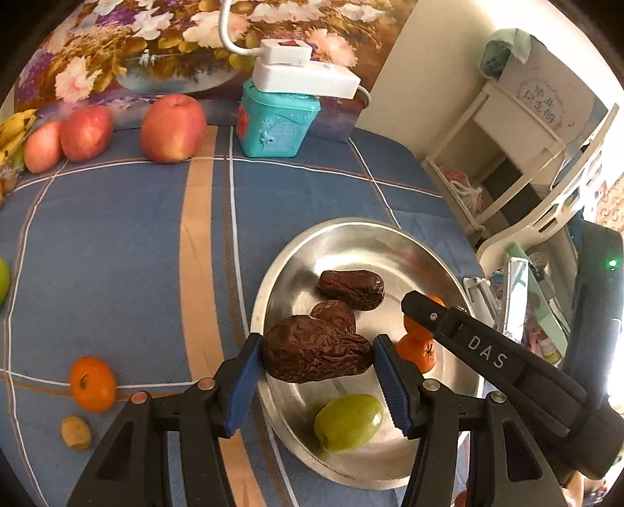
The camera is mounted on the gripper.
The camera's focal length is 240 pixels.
point (186,296) z distance from camera = 14.9 centimetres
closer to camera (point (131,174) vs point (456,181)) = point (131,174)
less depth (point (311,387) vs point (357,132)) = point (311,387)
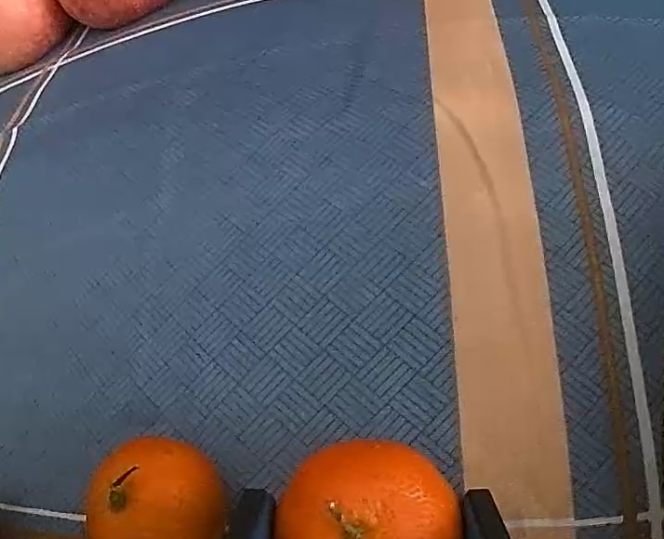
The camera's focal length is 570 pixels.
point (309,335) z distance from camera = 14.6 centimetres
closer to camera (point (46,32) vs point (307,171)) = point (307,171)
less depth (point (363,124) vs point (462,537)) = point (462,537)
